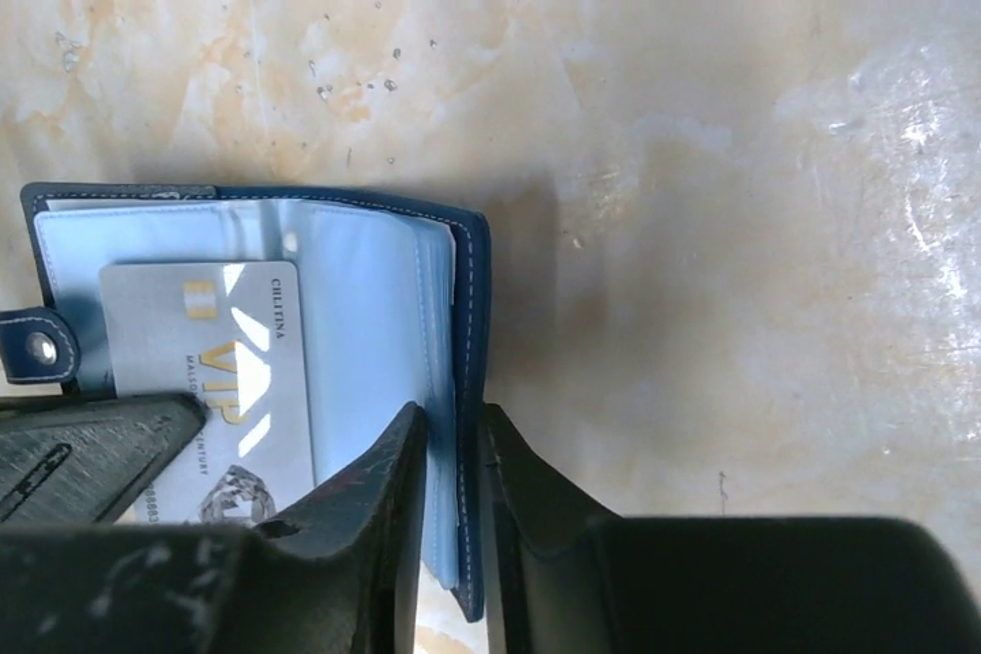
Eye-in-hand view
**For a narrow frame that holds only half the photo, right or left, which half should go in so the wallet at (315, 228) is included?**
left

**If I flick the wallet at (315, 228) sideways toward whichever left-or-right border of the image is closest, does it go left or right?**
left

